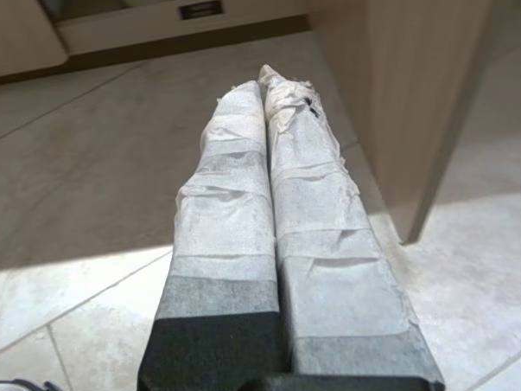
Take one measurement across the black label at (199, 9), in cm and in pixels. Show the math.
Physical size ≈ 6.9 cm
Endpoints: (180, 13), (222, 6)
Apparent size = √((222 − 180)² + (13 − 6)²) = 43 px
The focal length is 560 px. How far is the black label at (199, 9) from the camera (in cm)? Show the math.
Distance = focal length × physical size / apparent size = 560 × 6.9 / 43 = 89.9 cm
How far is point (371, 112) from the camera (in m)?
0.652
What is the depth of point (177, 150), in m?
0.861
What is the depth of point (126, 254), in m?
0.776
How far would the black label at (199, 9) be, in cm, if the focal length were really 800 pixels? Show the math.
Distance = focal length × physical size / apparent size = 800 × 6.9 / 43 = 128.4 cm
